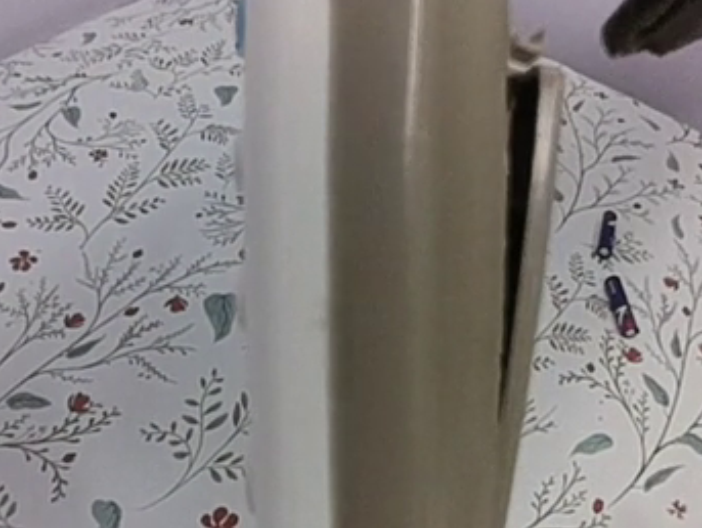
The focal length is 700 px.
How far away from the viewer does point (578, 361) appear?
1.209 ft

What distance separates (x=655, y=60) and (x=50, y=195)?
0.559 m

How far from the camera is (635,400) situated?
0.353m

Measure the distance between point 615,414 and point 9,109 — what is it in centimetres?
46.9

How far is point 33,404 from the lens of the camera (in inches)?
12.13

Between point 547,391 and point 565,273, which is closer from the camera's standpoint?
point 547,391

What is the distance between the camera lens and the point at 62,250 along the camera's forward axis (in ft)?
1.259

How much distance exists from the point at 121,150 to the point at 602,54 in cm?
47.9

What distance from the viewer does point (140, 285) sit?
1.218 feet

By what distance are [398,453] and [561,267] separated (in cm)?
39.7

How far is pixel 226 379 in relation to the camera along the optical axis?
33.3 centimetres

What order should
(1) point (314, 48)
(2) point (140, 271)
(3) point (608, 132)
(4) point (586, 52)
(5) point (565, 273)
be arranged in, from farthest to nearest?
(4) point (586, 52)
(3) point (608, 132)
(5) point (565, 273)
(2) point (140, 271)
(1) point (314, 48)

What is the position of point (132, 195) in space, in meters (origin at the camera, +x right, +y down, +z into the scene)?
(-0.138, -0.044, 0.425)

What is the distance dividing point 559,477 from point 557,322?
0.104 m

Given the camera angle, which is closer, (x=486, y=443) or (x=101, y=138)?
(x=486, y=443)

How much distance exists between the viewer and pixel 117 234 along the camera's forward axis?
15.67 inches

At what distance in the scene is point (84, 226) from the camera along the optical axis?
401mm

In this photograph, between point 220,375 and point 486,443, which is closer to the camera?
point 486,443

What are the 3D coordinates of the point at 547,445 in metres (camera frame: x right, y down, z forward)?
(0.096, 0.088, 0.325)

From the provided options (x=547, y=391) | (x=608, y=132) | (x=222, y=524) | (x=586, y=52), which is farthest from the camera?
(x=586, y=52)

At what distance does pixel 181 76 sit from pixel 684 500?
1.528 feet

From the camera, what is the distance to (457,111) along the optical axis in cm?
5.0

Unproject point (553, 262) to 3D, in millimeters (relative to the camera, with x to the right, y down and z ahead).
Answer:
(127, -2, 425)
